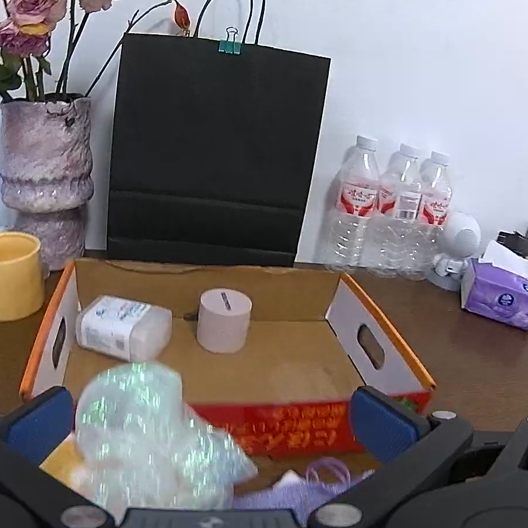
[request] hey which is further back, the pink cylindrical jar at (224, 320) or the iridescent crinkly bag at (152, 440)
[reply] The pink cylindrical jar
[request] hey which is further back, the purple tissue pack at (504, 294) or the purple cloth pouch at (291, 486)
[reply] The purple tissue pack
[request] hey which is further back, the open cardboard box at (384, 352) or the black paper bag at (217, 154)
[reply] The black paper bag
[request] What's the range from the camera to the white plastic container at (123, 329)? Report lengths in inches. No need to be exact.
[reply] Around 16 in
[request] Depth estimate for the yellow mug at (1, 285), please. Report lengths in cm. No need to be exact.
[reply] Around 45 cm
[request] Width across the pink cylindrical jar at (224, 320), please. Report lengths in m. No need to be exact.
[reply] Around 0.05 m
